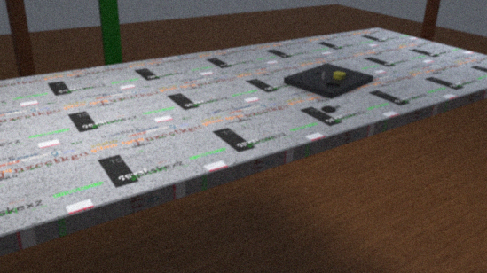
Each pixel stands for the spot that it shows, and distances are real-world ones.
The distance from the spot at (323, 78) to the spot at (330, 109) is 151 mm.
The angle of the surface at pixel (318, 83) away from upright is 88°.
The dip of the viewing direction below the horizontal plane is 27°.
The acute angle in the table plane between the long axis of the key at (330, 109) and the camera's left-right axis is 34°.
